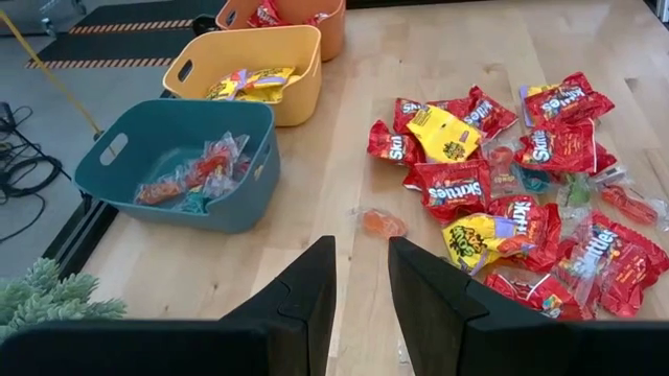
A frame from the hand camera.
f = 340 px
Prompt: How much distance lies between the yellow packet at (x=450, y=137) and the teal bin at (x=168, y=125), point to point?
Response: ~14in.

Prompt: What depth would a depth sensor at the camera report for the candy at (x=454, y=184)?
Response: ~14in.

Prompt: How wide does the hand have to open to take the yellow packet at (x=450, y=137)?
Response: ~3in.

